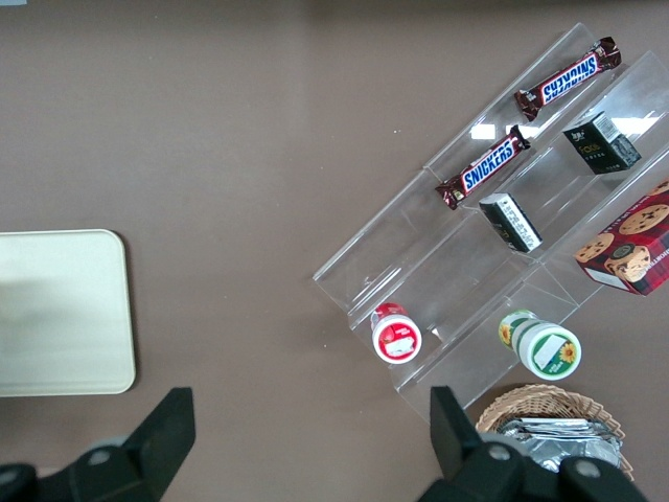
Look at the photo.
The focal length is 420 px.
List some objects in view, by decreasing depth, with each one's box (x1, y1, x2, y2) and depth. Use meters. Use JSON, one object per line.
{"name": "woven wicker basket", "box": [476, 385, 633, 481], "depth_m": 0.627}
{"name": "clear acrylic organizer", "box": [314, 24, 669, 419], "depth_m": 0.618}
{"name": "brown chocolate bar", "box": [436, 126, 530, 209], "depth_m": 0.527}
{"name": "small black box", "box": [479, 193, 543, 253], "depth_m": 0.450}
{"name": "white green lidded container", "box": [499, 310, 582, 381], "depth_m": 0.378}

